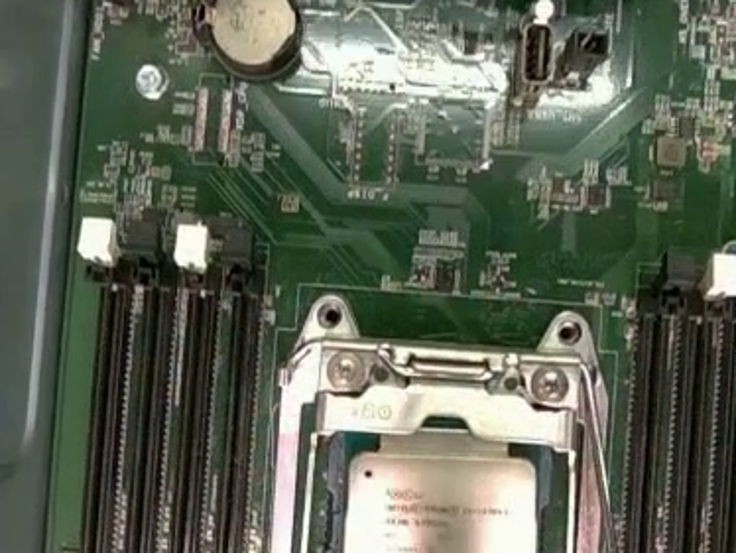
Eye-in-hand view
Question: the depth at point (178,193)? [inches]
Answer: It's roughly 7.4in from the lens.

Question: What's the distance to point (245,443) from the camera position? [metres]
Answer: About 0.180m from the camera.

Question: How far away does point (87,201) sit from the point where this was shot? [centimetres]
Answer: Roughly 18.8cm.

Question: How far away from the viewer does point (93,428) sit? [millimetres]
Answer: The depth is 180mm.

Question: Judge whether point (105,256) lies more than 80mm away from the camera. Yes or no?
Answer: yes

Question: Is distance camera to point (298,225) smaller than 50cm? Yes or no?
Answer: yes

